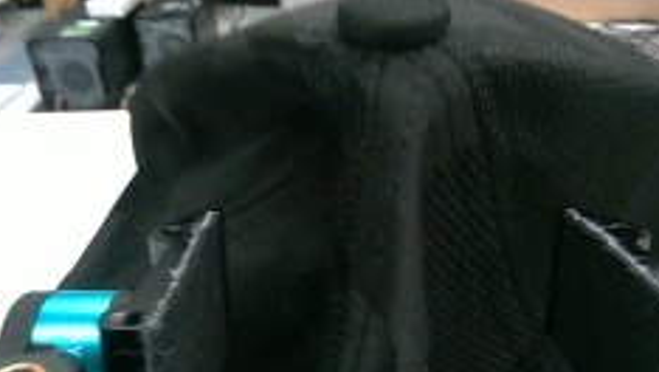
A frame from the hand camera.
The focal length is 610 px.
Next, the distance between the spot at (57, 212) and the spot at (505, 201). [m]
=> Around 0.241 m.
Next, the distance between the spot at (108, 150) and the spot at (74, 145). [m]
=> Around 0.022 m.
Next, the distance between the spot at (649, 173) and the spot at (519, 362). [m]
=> Around 0.037 m.
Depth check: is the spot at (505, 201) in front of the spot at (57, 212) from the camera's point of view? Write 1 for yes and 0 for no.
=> 1
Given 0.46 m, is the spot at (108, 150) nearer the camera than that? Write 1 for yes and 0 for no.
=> 1
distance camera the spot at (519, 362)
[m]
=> Around 0.102 m.
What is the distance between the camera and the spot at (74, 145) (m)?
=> Around 0.341 m.
